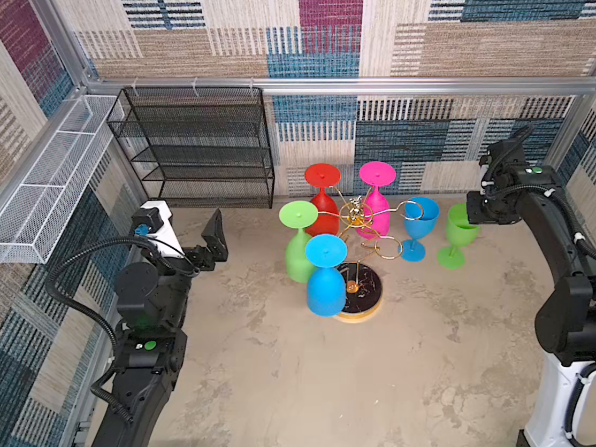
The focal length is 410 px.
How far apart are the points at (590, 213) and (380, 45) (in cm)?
66.4
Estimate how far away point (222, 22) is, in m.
0.855
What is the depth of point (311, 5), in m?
0.831
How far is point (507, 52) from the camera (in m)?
0.922
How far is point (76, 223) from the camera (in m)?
0.927
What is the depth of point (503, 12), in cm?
85.2
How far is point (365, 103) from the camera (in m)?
1.035
